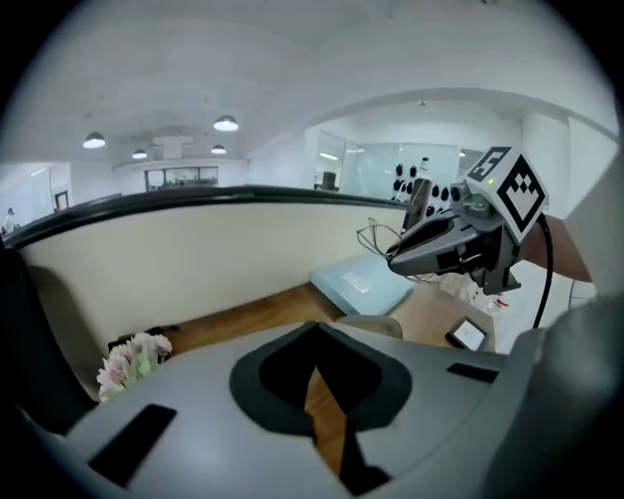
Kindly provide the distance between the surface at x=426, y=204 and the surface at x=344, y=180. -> 3.02 m.
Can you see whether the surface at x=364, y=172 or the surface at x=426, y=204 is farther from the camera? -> The surface at x=364, y=172.
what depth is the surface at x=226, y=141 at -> 4.49 m.
